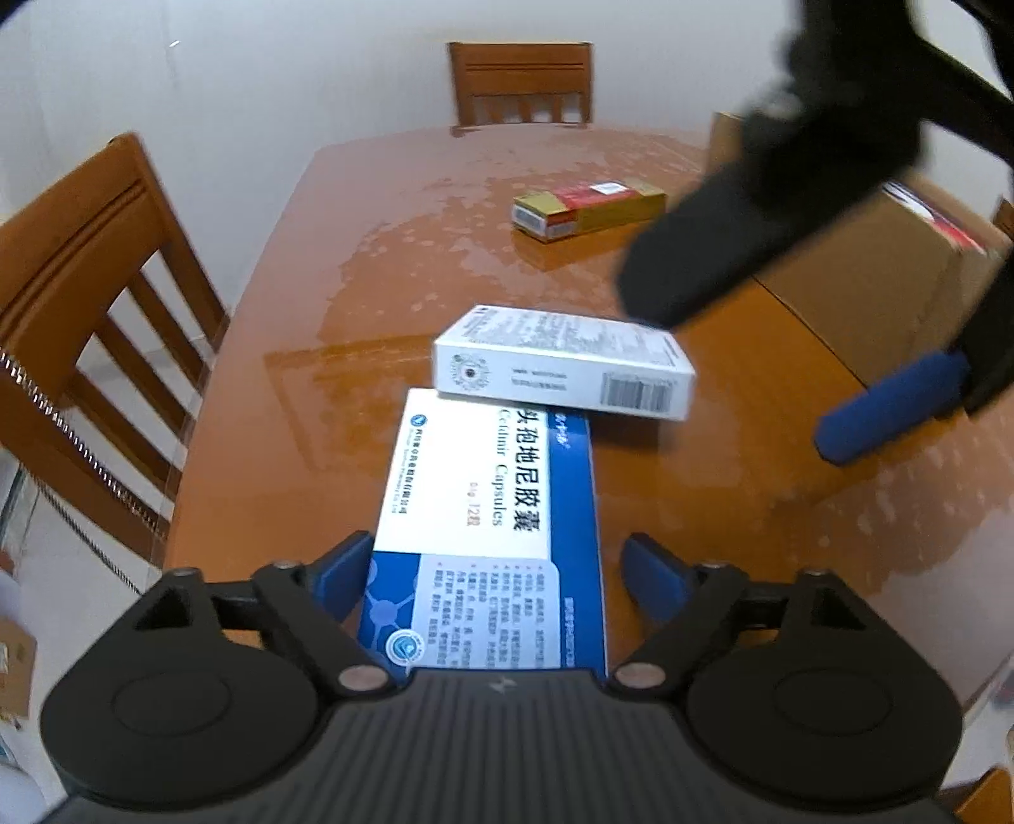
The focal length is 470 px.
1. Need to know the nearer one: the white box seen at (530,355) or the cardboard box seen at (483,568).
cardboard box
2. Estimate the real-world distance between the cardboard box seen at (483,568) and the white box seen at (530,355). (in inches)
3.2
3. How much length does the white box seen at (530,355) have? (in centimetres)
10.1
